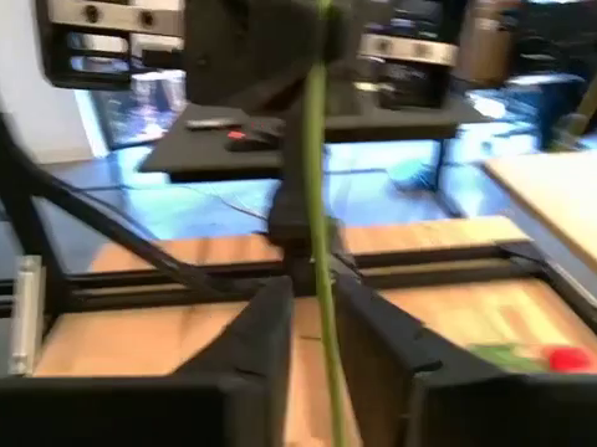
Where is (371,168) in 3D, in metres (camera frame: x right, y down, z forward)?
(0.536, -0.412, 3.035)

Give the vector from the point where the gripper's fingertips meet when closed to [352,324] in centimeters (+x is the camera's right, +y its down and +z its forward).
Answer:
(0.6, 0.3, -2.3)

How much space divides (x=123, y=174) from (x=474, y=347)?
2948mm

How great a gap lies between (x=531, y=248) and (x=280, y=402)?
69.1cm

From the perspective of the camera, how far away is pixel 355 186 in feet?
9.119

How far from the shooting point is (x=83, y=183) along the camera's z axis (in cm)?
286.2

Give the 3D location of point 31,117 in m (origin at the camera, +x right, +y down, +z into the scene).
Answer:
(-1.985, -0.791, 2.879)

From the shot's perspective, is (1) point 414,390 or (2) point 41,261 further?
(2) point 41,261

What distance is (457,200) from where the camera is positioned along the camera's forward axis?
258.3cm

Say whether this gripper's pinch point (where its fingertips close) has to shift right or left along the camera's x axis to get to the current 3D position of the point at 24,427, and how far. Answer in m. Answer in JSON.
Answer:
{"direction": "left", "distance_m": 0.030}

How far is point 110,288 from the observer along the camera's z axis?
612mm

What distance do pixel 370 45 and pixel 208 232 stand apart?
2.211m

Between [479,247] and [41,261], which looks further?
[479,247]

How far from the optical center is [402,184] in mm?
2795

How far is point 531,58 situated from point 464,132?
4.698 feet

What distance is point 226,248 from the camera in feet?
2.340

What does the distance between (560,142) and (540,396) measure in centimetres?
317.1

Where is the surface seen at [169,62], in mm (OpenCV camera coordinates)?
(-50, -62, 153)

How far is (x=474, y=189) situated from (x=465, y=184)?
2.95 inches

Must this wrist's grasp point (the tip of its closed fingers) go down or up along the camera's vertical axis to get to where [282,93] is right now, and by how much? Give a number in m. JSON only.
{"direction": "up", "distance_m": 0.060}

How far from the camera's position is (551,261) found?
633 millimetres

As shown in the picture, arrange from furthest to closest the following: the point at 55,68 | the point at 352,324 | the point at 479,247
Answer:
the point at 479,247, the point at 55,68, the point at 352,324

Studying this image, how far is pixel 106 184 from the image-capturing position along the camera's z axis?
2833 millimetres

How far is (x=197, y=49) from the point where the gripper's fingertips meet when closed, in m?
0.088

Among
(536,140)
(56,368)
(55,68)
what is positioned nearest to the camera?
(55,68)

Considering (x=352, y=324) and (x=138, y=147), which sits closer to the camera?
(x=352, y=324)

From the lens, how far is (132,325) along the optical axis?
557mm
